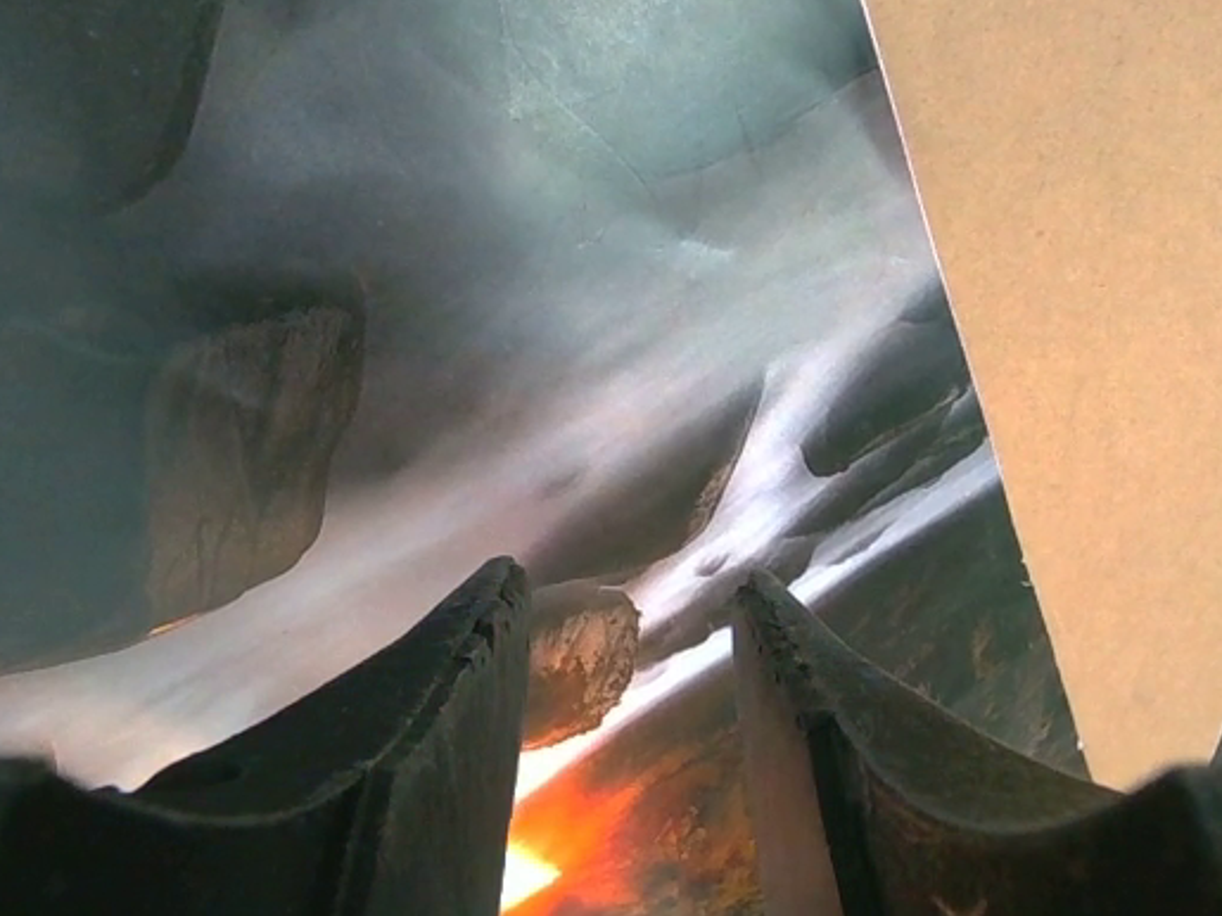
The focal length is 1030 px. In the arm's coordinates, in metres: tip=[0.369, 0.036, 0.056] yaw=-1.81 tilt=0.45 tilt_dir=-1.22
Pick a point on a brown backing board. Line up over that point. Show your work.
Brown backing board: pixel (1189, 53)
Spot straight below the gripper: (555, 450)
Gap right in the picture ≈ 0.118 m
Gap up in the picture ≈ 0.055 m
Picture right, in the arm's axes = (cos(yaw), sin(yaw)) = (cos(-1.81), sin(-1.81)) = (-0.237, -0.972)
Picture up, in the arm's axes = (-sin(yaw), cos(yaw)) = (0.972, -0.237)
Move = gap right · picture right + gap up · picture up = 0.118 · (-0.237, -0.972) + 0.055 · (0.972, -0.237) = (0.025, -0.128) m
New position = tip + move = (0.369, 0.036) + (0.025, -0.128) = (0.394, -0.092) m
Length of the move = √(0.025² + (-0.128)²) = 0.130 m
Lined up before moving (within 0.02 m)? 0.130 ≥ 0.02, so no
